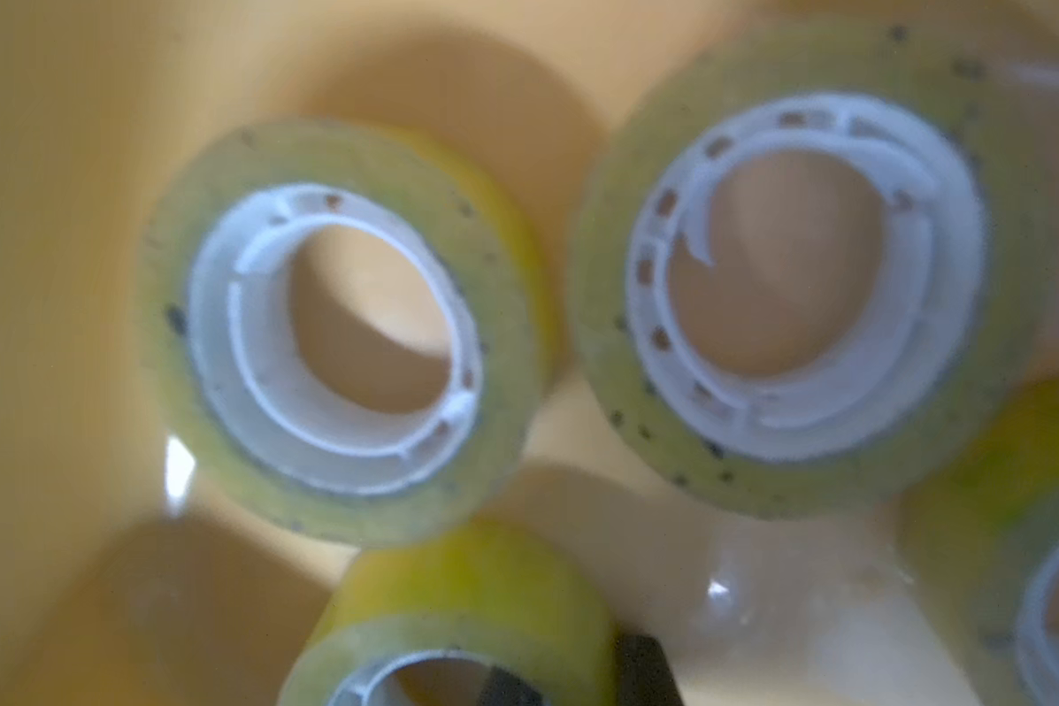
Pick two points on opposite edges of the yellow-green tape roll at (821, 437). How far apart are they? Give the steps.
Real size ≈ 4.7 cm
Edge pixels: (569, 316), (1049, 214)
Apparent size = √((1049 - 569)² + (316 - 214)²) = 491 px
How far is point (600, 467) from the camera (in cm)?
8.6
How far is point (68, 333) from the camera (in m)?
0.069
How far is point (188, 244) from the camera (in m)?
0.063
